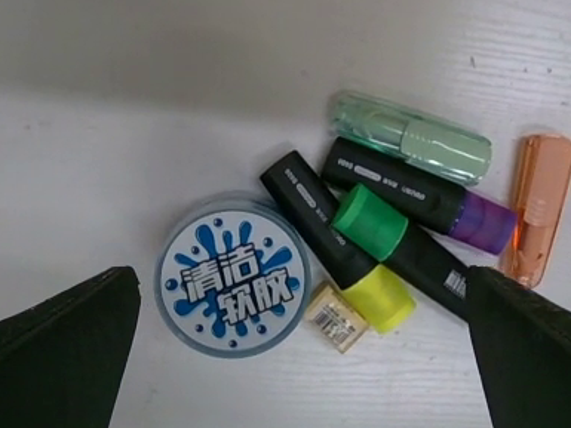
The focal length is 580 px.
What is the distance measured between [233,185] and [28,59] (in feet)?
0.379

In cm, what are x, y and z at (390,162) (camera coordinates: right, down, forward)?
(5.4, -2.6, 29.2)

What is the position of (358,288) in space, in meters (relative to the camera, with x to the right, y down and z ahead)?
(0.037, 0.038, 0.295)

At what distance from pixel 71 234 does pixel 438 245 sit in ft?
0.611

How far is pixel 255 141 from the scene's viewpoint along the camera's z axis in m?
0.298

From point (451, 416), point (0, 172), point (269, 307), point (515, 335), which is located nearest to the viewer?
point (515, 335)

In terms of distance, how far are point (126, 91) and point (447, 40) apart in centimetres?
16.6

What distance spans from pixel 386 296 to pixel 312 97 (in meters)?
0.110

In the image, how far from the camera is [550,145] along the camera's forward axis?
296mm

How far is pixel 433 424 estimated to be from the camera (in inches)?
12.73

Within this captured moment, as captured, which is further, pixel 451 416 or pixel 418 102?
pixel 451 416

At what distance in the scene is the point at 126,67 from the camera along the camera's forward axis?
0.290m

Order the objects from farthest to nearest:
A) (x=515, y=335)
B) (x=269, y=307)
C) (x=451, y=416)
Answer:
(x=451, y=416)
(x=269, y=307)
(x=515, y=335)

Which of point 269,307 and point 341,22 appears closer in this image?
point 269,307

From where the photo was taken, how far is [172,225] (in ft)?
0.987

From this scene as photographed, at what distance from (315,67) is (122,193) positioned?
0.382 ft

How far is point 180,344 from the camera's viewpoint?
308 mm

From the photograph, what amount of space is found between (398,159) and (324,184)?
0.040 meters

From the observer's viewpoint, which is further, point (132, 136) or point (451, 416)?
point (451, 416)

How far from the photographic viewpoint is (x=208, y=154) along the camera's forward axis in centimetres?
29.8

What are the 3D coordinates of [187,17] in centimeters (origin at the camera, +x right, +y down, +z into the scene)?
(-4.8, -9.7, 28.9)

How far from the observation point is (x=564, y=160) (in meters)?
0.298

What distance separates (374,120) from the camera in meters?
0.290
